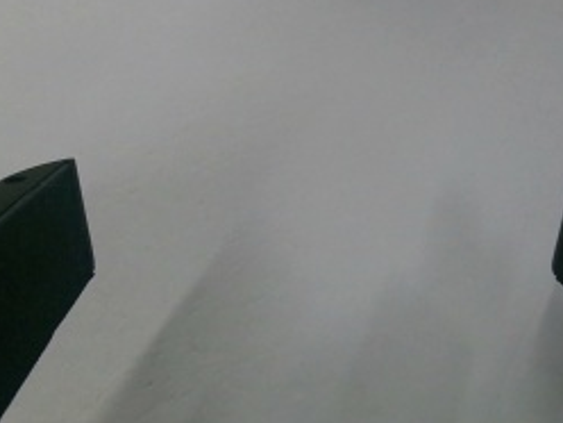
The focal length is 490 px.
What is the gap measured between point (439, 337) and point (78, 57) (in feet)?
0.508

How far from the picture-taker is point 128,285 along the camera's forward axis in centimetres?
13.2

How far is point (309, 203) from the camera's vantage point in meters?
0.141

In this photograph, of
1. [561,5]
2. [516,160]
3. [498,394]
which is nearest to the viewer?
[498,394]

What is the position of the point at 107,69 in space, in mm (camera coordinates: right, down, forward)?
(-62, -51, 175)

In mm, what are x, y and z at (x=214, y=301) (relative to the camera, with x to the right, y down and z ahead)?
(-17, 23, 128)

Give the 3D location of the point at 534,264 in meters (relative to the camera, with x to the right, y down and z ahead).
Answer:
(0.065, 0.014, 0.126)

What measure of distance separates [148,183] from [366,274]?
2.74 inches

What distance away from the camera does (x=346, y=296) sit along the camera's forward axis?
12.6 cm

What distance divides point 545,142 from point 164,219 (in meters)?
0.115

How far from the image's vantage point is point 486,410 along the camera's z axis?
0.110 m

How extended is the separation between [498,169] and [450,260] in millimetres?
33

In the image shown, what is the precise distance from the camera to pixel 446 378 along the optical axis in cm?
11.4

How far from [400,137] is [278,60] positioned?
0.053 m

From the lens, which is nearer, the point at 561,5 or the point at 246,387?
the point at 246,387

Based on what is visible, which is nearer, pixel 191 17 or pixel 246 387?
pixel 246 387

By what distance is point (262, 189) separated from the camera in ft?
0.473

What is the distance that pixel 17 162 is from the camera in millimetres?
157

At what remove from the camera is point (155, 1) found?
7.61 inches

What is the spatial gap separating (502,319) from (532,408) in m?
0.020

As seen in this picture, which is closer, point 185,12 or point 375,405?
point 375,405

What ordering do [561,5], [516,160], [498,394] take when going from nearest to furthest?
[498,394], [516,160], [561,5]

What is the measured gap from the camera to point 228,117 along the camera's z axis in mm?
159
